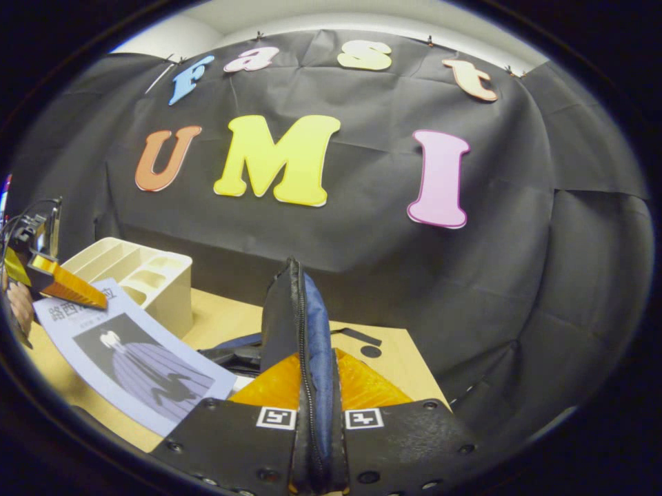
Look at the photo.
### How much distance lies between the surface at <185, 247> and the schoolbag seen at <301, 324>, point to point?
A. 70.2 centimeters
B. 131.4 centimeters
A

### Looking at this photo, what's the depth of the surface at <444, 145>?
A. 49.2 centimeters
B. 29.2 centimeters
A

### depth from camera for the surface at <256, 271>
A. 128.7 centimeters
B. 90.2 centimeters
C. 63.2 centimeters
C

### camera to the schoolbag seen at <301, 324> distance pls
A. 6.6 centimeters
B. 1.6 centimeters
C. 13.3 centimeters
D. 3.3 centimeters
C

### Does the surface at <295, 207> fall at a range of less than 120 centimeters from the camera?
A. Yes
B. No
A

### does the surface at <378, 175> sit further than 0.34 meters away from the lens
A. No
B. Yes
B

